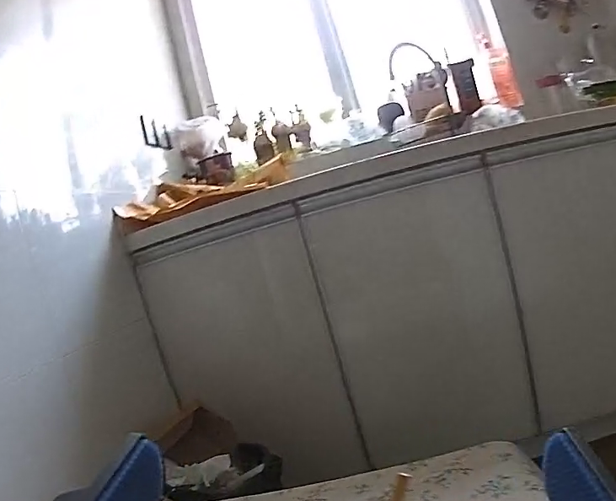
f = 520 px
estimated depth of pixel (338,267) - 107.8 centimeters.
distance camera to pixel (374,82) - 169.1 centimeters.
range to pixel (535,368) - 103.7 centimeters.
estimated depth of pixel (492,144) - 101.0 centimeters.
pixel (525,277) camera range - 102.4 centimeters.
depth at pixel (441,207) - 103.9 centimeters.
